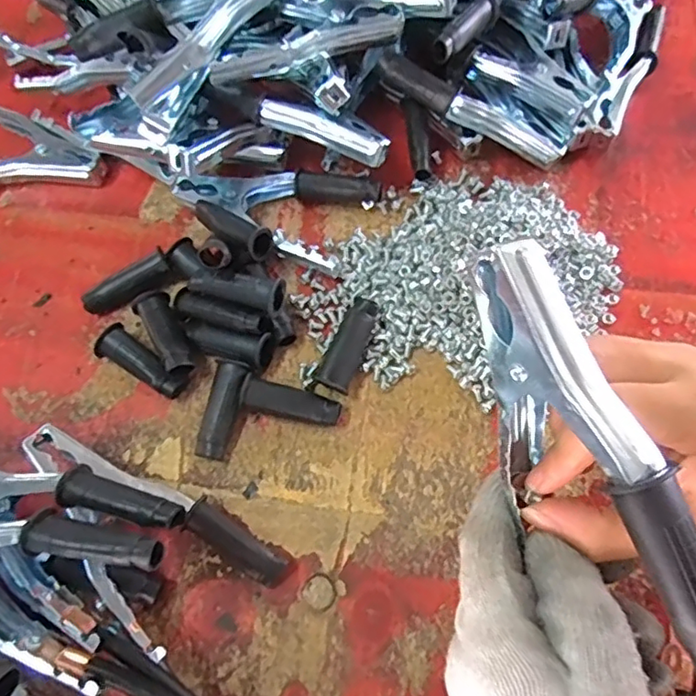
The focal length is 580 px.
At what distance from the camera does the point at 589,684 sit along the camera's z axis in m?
0.188

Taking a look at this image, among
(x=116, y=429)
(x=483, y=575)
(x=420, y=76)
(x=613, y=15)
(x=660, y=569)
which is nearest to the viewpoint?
(x=660, y=569)

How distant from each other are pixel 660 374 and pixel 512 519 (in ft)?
0.253

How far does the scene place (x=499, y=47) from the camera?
1.520 ft

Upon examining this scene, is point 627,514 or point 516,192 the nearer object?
point 627,514

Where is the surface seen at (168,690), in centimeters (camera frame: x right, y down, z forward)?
(-8.4, 16.1, 27.2)

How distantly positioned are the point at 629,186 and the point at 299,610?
1.221ft

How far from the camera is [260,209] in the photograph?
0.436 meters

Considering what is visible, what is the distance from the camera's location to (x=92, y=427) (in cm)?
37.0

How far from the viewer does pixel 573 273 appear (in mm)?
389

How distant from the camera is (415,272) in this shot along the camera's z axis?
39.2cm

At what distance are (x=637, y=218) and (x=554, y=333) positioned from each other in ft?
0.929

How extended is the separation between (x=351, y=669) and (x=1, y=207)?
0.411 m

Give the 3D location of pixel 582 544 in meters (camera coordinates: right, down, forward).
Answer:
(0.086, 0.072, 0.213)

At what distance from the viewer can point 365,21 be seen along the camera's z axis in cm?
39.6

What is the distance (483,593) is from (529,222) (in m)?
0.263

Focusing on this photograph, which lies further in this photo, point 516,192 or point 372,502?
point 516,192

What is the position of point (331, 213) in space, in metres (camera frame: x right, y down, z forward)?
(-0.013, -0.100, 0.432)

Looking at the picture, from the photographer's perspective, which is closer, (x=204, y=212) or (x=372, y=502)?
(x=372, y=502)

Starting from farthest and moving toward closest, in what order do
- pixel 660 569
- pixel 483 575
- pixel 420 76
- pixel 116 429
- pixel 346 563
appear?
1. pixel 420 76
2. pixel 116 429
3. pixel 346 563
4. pixel 483 575
5. pixel 660 569

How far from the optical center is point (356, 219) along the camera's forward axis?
43.0cm

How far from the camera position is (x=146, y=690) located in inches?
10.60

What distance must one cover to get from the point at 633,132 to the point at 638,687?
40.5 centimetres
